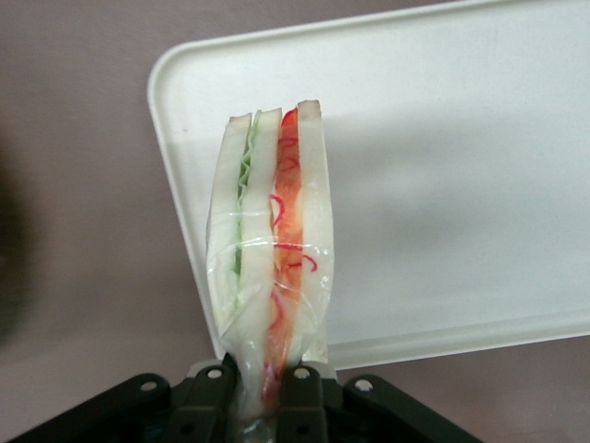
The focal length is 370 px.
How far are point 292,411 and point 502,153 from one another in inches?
10.01

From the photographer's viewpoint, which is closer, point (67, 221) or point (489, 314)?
point (67, 221)

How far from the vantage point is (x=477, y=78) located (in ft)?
0.83

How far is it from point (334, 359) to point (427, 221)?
143 mm

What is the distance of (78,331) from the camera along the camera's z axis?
1.021 feet

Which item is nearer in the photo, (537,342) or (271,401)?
(271,401)

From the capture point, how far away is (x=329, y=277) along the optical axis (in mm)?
136

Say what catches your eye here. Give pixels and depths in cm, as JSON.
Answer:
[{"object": "wrapped sandwich", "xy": [270, 269], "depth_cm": 13.5}]

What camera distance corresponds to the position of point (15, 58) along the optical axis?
0.24 meters

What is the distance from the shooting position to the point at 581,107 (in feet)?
0.85

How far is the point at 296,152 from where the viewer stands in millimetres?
164

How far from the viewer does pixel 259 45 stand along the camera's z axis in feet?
0.79

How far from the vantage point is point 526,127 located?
26.4cm

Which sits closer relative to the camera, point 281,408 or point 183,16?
point 281,408

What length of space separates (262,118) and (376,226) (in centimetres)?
13.9

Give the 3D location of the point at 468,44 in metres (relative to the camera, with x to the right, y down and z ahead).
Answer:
(0.115, -0.117, 0.245)

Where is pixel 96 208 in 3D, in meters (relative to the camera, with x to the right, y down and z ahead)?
(-0.148, -0.010, 0.276)

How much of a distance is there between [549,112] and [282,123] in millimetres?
205
